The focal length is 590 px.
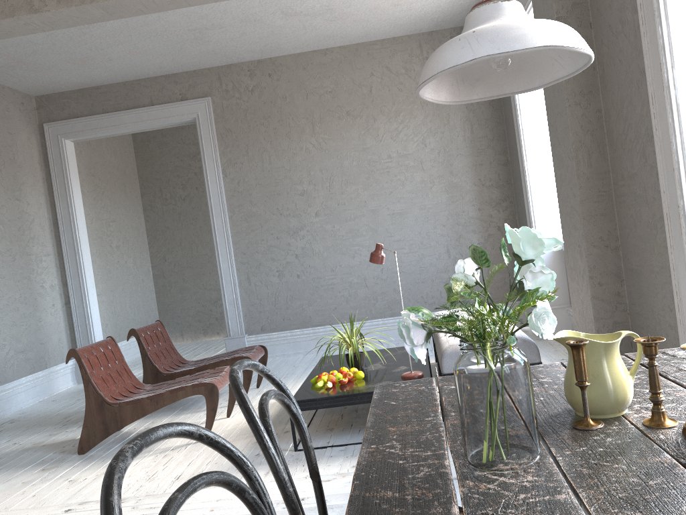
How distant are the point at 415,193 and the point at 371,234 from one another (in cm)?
65

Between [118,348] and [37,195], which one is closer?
[118,348]

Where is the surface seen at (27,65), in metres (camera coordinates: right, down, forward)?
(-3.32, -1.87, 5.77)

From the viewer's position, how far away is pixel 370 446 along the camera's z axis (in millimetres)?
1219

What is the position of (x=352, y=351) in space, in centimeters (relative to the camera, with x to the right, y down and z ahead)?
(-11, 62, 396)

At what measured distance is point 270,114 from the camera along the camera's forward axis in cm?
655

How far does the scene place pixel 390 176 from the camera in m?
6.48

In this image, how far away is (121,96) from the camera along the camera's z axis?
6659 mm

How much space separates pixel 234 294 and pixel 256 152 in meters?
1.60

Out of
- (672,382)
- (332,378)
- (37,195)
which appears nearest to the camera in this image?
(672,382)

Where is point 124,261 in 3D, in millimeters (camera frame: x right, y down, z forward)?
(-3419, 52, 8325)

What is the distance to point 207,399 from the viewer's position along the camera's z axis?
3.89 metres

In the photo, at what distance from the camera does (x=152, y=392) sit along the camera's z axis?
13.6 ft

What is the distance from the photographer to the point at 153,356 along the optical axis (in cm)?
484

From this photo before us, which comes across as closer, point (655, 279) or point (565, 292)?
point (655, 279)

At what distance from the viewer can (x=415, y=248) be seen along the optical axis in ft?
21.3

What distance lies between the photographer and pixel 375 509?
929 mm

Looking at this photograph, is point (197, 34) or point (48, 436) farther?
point (197, 34)

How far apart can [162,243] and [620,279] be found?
7344 mm

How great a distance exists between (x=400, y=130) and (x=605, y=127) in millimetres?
3320

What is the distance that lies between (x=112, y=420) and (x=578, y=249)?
10.4 ft

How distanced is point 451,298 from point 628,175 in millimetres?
2430

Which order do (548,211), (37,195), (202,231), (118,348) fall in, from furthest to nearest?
(202,231) > (37,195) > (548,211) > (118,348)
